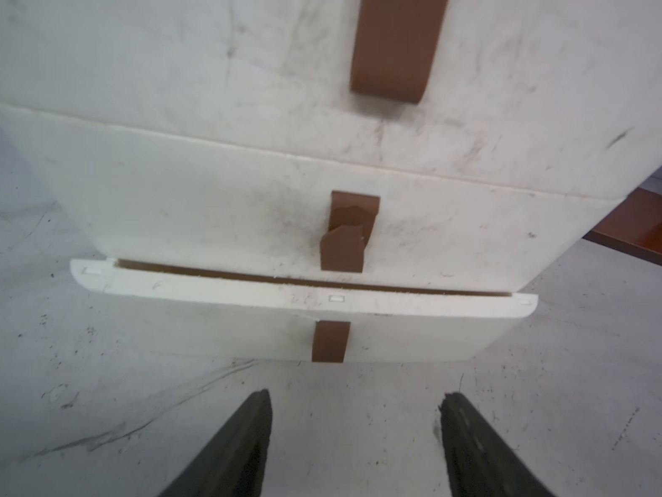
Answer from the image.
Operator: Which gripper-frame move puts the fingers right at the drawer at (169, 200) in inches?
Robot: Move 2.9 inches to the left, 2.1 inches up and 1.7 inches forward.
